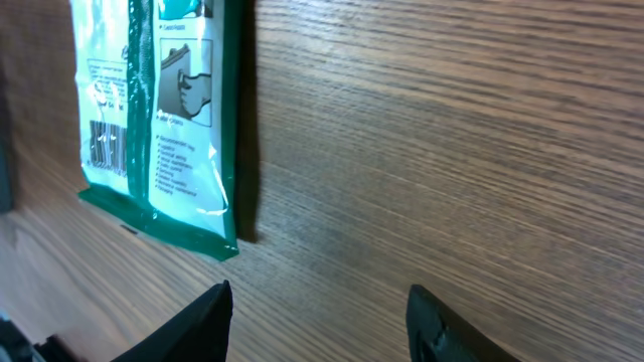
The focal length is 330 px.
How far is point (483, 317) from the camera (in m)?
0.127
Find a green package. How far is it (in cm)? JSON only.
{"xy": [157, 46], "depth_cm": 17.1}
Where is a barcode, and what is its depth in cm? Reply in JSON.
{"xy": [108, 134], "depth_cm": 20.3}
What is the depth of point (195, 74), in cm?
15.4
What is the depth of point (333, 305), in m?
0.162
